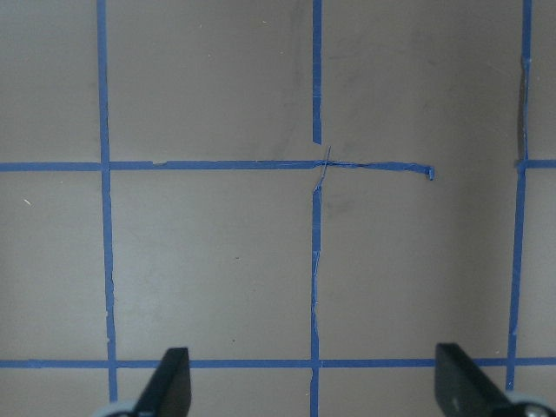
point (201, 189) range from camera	0.470 m
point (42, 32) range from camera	0.454 m
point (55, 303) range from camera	0.482 m
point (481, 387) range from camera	0.114 m
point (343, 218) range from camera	0.473 m
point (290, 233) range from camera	0.475 m
